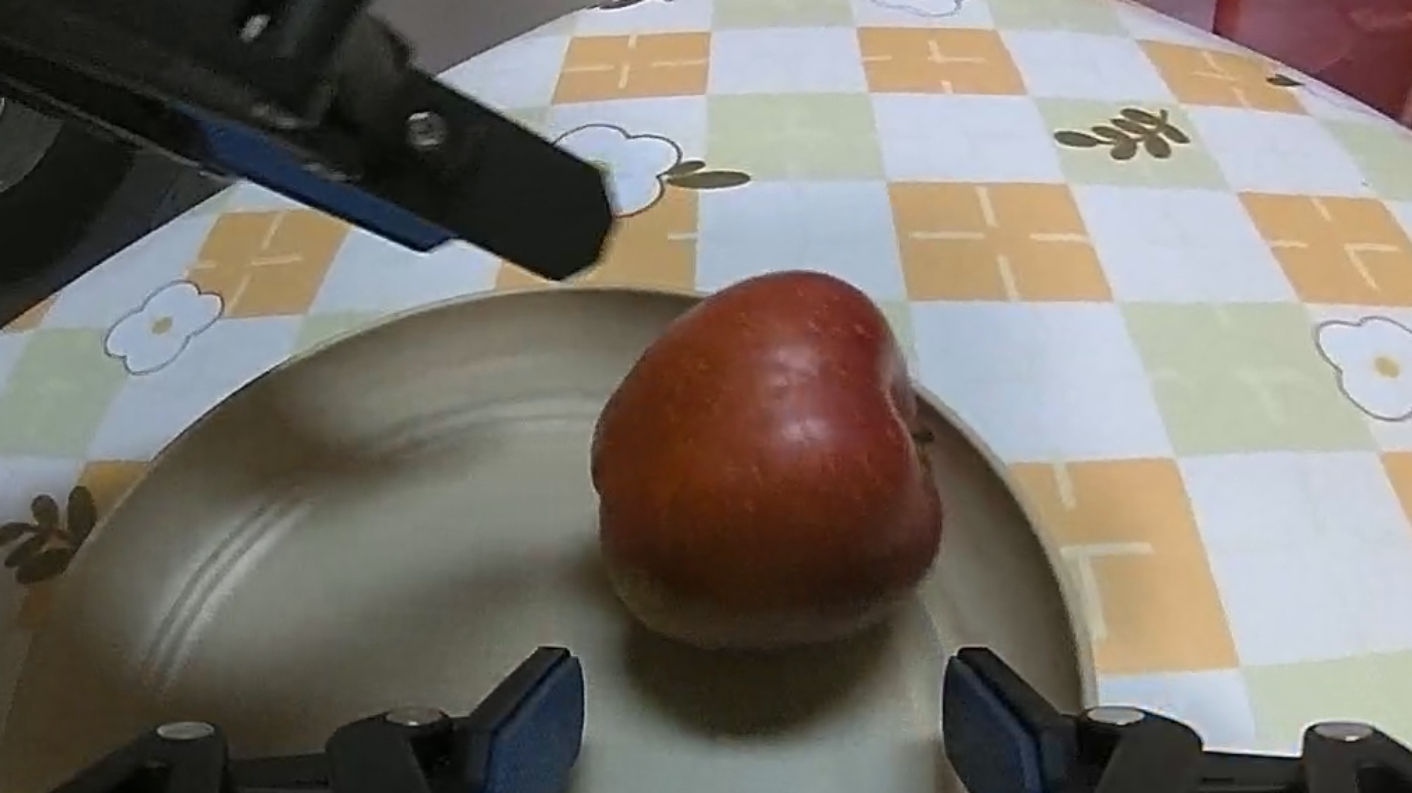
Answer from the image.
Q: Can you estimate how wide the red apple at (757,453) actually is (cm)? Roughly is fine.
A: Somewhere near 5 cm.
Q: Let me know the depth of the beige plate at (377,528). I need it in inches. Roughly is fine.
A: It's 8 in away.
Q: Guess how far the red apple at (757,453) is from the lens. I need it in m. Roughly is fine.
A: That's 0.15 m.
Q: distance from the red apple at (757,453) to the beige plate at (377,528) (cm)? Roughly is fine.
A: Close to 10 cm.
